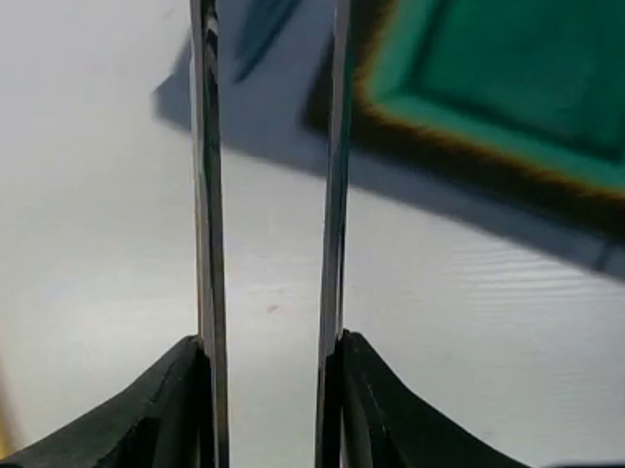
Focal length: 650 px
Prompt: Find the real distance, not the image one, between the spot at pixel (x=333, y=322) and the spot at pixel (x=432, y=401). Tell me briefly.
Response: Around 0.068m, point to point.

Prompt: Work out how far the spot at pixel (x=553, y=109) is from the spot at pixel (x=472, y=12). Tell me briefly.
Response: ~0.069m

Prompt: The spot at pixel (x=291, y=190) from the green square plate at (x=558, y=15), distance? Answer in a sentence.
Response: It comes to 0.171m.

